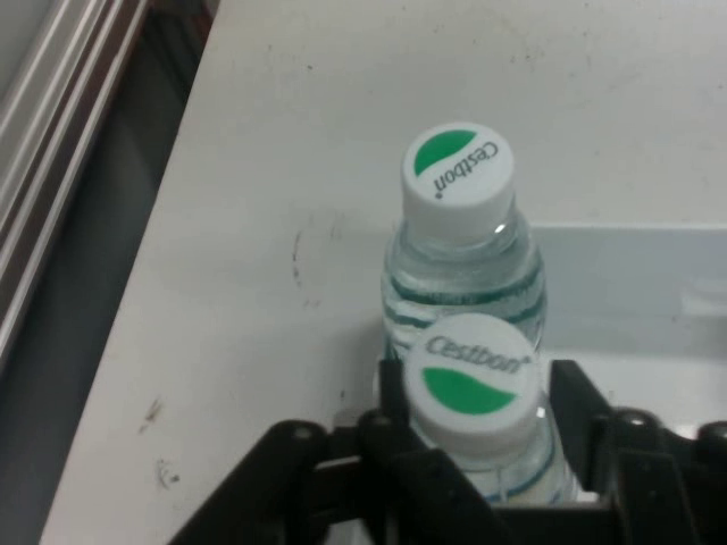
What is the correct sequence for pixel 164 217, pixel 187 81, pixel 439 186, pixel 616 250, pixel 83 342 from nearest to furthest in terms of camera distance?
pixel 439 186
pixel 616 250
pixel 164 217
pixel 83 342
pixel 187 81

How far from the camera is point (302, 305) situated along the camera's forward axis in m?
0.40

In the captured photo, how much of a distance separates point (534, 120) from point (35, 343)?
19.83 inches

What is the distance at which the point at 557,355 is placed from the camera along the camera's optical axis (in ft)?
1.17

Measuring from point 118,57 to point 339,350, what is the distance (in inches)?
17.89

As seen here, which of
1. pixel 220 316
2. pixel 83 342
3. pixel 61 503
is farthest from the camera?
pixel 83 342

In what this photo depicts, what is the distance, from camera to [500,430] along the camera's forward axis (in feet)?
0.53

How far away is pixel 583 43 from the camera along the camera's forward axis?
47.8cm

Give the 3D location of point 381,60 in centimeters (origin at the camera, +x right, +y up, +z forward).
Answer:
(1.2, 15.4, 50.1)

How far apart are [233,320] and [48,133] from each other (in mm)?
305

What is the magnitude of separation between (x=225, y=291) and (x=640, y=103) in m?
0.29

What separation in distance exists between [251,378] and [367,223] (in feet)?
0.39

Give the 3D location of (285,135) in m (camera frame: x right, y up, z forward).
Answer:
(-0.054, 0.095, 0.476)

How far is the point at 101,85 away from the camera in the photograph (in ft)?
2.15

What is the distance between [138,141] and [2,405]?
1.210 feet

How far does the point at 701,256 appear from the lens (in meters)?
0.31

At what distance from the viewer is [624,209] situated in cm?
40.1

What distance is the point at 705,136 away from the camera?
0.42 meters

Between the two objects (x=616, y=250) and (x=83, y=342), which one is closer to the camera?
(x=616, y=250)

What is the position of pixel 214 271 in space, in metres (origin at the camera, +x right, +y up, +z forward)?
(-0.092, 0.000, 0.423)

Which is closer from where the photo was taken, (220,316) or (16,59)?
(220,316)

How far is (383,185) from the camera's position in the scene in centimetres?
43.8

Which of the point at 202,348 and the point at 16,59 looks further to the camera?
the point at 16,59
